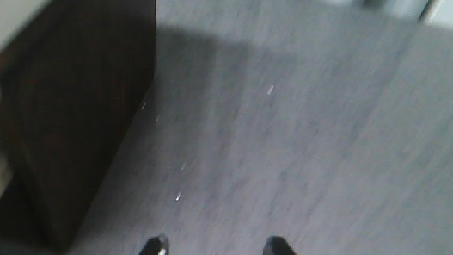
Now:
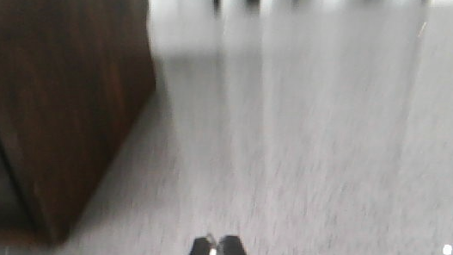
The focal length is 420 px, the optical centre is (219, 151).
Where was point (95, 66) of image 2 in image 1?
[109, 98]
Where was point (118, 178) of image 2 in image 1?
[115, 187]
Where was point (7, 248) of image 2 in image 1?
[20, 247]
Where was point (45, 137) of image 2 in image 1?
[66, 183]
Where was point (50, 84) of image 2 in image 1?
[74, 141]
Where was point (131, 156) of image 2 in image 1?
[128, 162]
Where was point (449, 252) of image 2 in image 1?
out of view
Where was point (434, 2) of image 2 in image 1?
[432, 16]
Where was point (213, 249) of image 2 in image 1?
on the gripper
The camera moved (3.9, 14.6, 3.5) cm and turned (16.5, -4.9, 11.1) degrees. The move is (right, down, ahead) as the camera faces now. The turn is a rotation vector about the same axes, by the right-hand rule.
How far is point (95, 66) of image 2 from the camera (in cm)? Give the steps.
Match in image 1: (109, 98)
Lens distortion: small
Corrected for the turn = (109, 98) rotated by (-16.5, 4.9, -11.1) degrees = (149, 238)
Shift in y = 238 - 66 = 172 px
Pixels from centre = 238 - 151 = 87 px
Depth = (focal length * move down - pixels from centre * move ahead) / shift = (420 * 14.6 - 87 * 3.5) / 172 = (6132 - 304.5) / 172 = 5827.5 / 172 = 33.9 cm
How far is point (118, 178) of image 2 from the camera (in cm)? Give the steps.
Match in image 1: (115, 187)
Lens distortion: small
Corrected for the turn = (115, 187) rotated by (-16.5, 4.9, -11.1) degrees = (168, 331)
Shift in y = 331 - 178 = 153 px
Pixels from centre = 331 - 151 = 180 px
Depth = (focal length * move down - pixels from centre * move ahead) / shift = (420 * 14.6 - 180 * 3.5) / 153 = (6132 - 630) / 153 = 5502 / 153 = 36.0 cm
